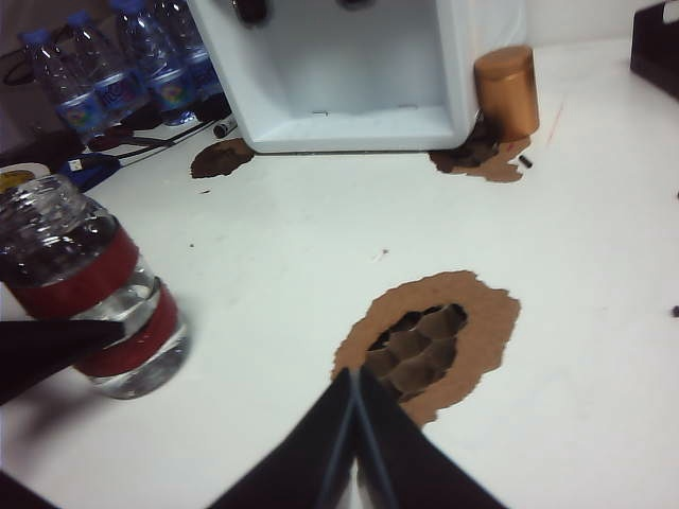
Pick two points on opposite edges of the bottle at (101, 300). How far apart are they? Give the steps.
Actual span ≈ 13.8 cm
Endpoints: (7, 191), (169, 379)
Apparent span = √((169 - 7)² + (379 - 191)²) = 248 px
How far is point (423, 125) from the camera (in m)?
0.440
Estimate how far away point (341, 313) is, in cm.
30.7
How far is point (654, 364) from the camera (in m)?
0.229
